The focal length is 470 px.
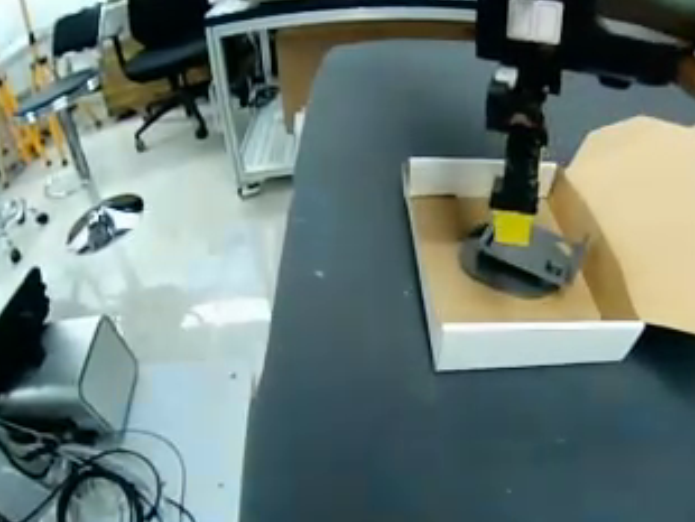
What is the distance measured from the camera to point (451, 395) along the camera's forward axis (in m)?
0.284

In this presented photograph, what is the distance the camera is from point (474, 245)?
36.4 centimetres

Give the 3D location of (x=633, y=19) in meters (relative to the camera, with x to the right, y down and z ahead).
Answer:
(1.188, -1.198, 1.659)

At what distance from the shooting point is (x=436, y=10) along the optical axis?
1298mm

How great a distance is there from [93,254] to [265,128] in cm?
87.8

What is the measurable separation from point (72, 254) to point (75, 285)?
0.219 meters

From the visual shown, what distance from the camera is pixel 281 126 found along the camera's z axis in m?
1.984

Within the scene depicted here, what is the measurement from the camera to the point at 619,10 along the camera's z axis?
5.348 feet

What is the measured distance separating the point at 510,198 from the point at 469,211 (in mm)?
161

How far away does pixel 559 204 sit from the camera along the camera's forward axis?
407 millimetres

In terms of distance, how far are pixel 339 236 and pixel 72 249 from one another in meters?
1.780

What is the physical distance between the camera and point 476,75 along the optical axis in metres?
0.684

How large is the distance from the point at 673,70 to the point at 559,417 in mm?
230

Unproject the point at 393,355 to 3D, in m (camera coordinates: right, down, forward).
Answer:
(0.031, 0.063, 0.311)

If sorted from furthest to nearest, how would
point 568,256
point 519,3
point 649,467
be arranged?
point 568,256, point 649,467, point 519,3

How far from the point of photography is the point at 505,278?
0.341m

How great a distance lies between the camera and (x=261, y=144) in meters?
1.885

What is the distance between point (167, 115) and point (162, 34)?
1.742 ft

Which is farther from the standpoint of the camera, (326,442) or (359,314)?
(359,314)

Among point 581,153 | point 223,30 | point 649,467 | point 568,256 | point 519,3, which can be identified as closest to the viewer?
point 519,3

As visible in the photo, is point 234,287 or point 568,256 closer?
point 568,256

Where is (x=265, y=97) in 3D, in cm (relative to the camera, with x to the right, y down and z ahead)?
(-43.7, -84.7, 229.6)

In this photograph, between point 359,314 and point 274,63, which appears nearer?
point 359,314
